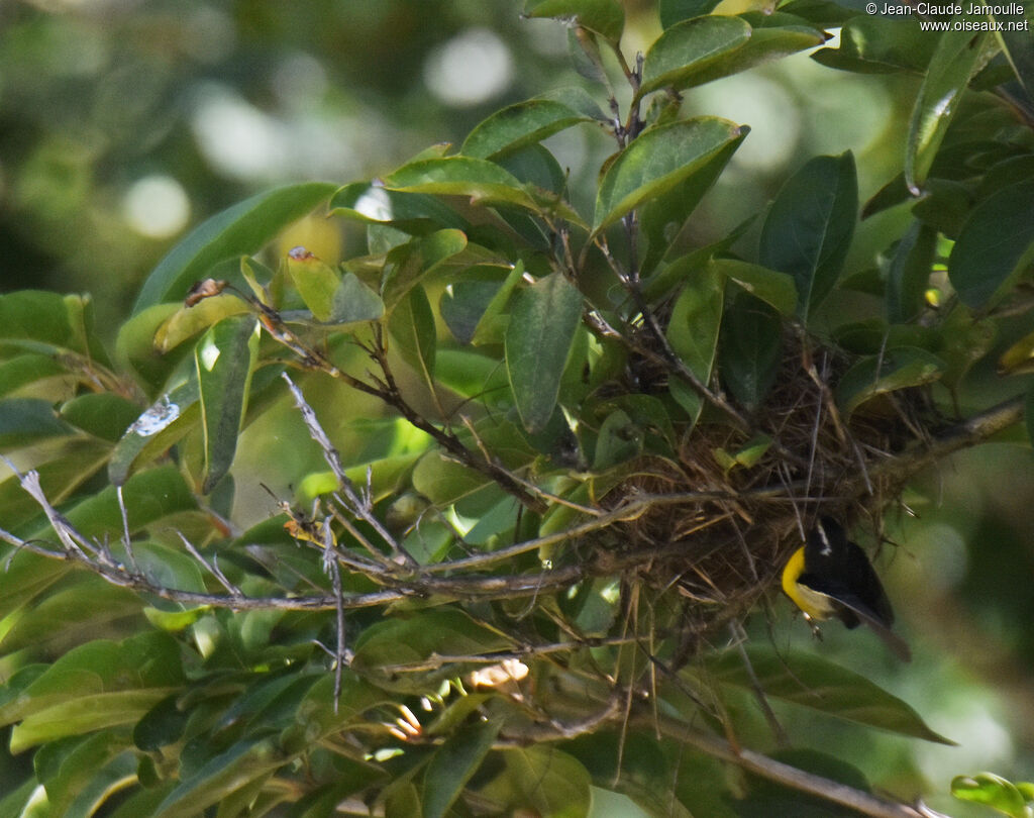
(1) how far away is the green leaf at (820, 690) from the camera in this shot
Use centimetres. Use a full sentence.
Solution: The green leaf at (820, 690) sits 110.5 cm from the camera.
(2) Please report the distance between the lens and the woven grass nest at (764, 491). Use centimetres. Use a full sentence.
Solution: Relative to the camera, the woven grass nest at (764, 491) sits at a depth of 93.1 cm.
(3) how far is it the bananaquit at (840, 585) to the woven grass nest at (764, 491)
Use centimetres. Use a full sentence.
Solution: Measured in 3D, the distance from the bananaquit at (840, 585) to the woven grass nest at (764, 491) is 6.3 cm.
